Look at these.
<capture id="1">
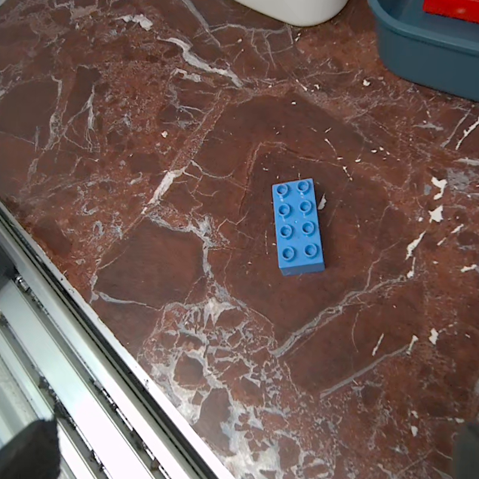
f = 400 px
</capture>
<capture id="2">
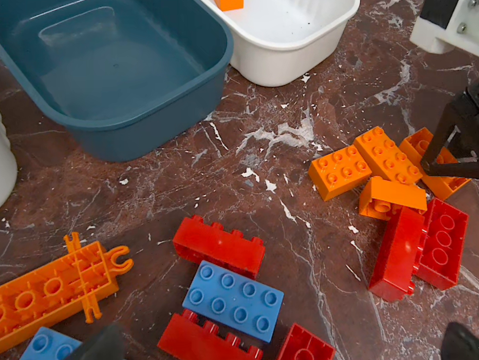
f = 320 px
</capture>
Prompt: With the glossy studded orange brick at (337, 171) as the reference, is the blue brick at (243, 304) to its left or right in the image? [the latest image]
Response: left

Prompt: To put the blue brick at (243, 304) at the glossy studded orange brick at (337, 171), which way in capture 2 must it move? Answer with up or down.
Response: up

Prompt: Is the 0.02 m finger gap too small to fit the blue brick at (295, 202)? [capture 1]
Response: yes

